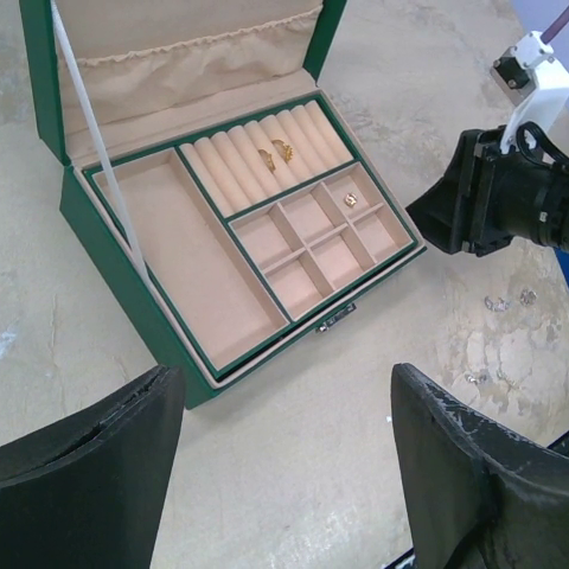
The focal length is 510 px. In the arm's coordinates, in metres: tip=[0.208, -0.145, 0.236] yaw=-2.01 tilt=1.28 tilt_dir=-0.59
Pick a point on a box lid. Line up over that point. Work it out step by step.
Box lid: at (254, 40)
Where the gripper would land: (145, 451)
Error right in the image ≈ 0.021 m
Error up in the image ≈ 0.275 m
Image right, in the arm's axes = (cos(yaw), sin(yaw)) = (cos(-2.01), sin(-2.01)) = (-0.425, -0.905)
Image up, in the arm's axes = (-sin(yaw), cos(yaw)) = (0.905, -0.425)
Move = error right × image right + error up × image up = 0.021 × (-0.425, -0.905) + 0.275 × (0.905, -0.425) = (0.240, -0.136) m
Target = tip + move = (0.208, -0.145) + (0.240, -0.136) = (0.448, -0.281) m
Distance to move = √(0.240² + (-0.136)²) = 0.276 m
Lined up already (within 0.02 m)? 0.276 ≥ 0.02, so no
